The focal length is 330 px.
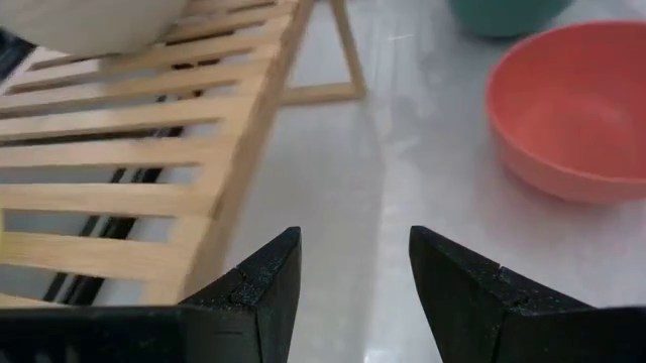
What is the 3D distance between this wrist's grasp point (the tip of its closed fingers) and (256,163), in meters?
0.074

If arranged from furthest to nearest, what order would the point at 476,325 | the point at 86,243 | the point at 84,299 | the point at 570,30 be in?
1. the point at 84,299
2. the point at 570,30
3. the point at 86,243
4. the point at 476,325

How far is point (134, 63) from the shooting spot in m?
0.221

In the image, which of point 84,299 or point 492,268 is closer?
point 492,268

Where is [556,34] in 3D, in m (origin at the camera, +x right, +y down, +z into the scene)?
(0.189, -0.123, 0.265)

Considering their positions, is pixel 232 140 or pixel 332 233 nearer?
pixel 232 140

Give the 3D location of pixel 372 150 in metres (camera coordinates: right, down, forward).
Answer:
(0.051, -0.037, 0.356)

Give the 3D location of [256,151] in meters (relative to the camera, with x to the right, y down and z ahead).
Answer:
(-0.034, -0.016, 0.163)

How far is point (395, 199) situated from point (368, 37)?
0.277m

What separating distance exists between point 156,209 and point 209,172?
28mm

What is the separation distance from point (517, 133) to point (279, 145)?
0.256 m

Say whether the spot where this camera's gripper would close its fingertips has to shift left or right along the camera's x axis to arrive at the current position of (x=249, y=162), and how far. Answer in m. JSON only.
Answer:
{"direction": "left", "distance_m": 0.047}

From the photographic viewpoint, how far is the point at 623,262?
0.232m

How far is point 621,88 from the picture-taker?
0.868 feet

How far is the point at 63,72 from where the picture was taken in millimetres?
243

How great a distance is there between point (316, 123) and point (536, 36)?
0.237 meters

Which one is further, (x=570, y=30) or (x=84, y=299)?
(x=84, y=299)

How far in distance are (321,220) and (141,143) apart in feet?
0.616

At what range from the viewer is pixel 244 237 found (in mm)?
343

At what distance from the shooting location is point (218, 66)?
197 mm

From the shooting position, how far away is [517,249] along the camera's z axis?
258 mm

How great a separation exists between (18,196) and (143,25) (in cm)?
12.1

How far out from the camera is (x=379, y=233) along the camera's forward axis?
301mm

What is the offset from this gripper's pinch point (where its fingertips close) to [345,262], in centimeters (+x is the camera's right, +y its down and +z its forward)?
(0.8, 5.1, 18.5)

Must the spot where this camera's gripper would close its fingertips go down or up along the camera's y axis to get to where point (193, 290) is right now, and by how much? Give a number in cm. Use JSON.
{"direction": "down", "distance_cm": 2.1}

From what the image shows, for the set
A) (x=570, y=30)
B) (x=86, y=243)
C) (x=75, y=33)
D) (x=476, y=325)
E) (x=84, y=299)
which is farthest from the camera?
(x=84, y=299)

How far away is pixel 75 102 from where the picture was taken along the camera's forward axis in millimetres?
216
